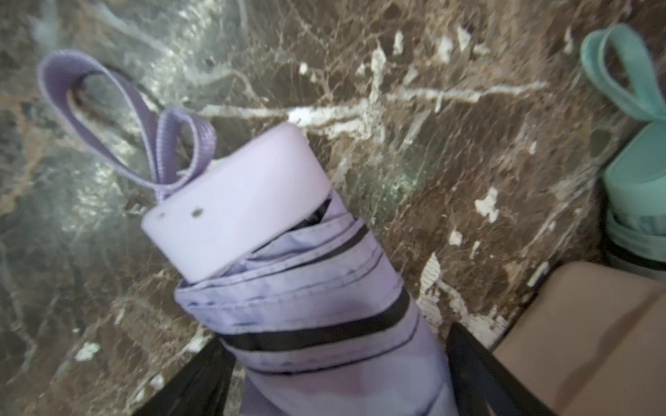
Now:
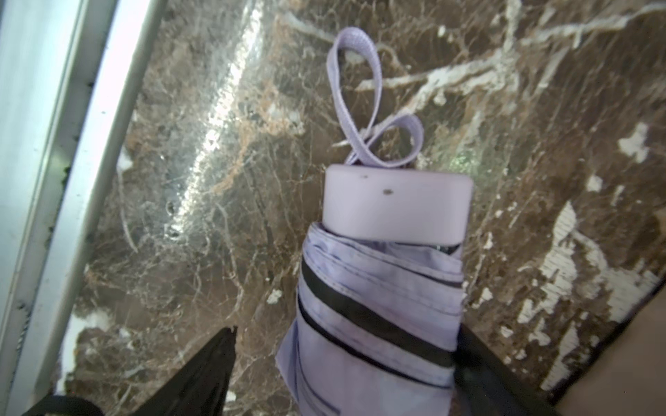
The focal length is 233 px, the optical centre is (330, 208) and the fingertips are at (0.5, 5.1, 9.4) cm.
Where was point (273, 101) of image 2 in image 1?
[78, 109]
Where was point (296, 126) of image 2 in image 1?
[116, 144]
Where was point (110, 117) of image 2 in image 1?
out of view
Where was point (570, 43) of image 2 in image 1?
[432, 106]
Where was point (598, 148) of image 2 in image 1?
[457, 206]
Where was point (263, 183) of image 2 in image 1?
[65, 210]
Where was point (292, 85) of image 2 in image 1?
[109, 94]
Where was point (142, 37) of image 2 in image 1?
out of view
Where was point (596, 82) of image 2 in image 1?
[455, 146]
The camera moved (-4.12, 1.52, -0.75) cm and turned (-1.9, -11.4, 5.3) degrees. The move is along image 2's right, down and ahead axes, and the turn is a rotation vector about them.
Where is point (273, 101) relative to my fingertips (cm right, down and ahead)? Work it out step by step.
Match in image 1: (78, 109)
Lens distortion: small
With the camera's turn undone = (78, 109) rotated by (1.9, 11.4, -5.3) degrees = (153, 135)
Parallax in x = 153 - 273 = -120 px
Pixels from centre = 153 - 330 = -177 px
Depth = (focal length * move right - pixels from centre * move ahead) / parallax = (233 * (-4.12) - (-177) * (-0.75)) / (-120) = (-959.96 - 132.75) / (-120) = -1092.71 / (-120) = 9.1 cm
Right of the camera: about -2.2 cm
Down from the camera: about -3.9 cm
From the fingertips = (right, down, depth) - fingertips = (-2.2, -3.9, 9.1) - (0.5, 5.1, 9.4) = (-2.7, -9.0, -0.3) cm
Between the fingers? no
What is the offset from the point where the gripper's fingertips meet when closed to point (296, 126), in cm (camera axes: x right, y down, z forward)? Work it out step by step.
Match in image 1: (116, 144)
Lens distortion: small
With the camera's turn undone = (116, 144) rotated by (1.9, 11.4, -5.3) degrees = (184, 161)
Parallax in x = 184 - 296 = -112 px
Pixels from centre = 184 - 330 = -146 px
Depth = (focal length * move right - pixels from centre * move ahead) / parallax = (233 * (-4.12) - (-146) * (-0.75)) / (-112) = (-959.96 - 109.5) / (-112) = -1069.46 / (-112) = 9.5 cm
Right of the camera: about -1.4 cm
Down from the camera: about -3.2 cm
From the fingertips = (right, down, depth) - fingertips = (-1.4, -3.2, 9.5) - (0.5, 5.1, 9.4) = (-1.9, -8.3, 0.1) cm
Between the fingers? no
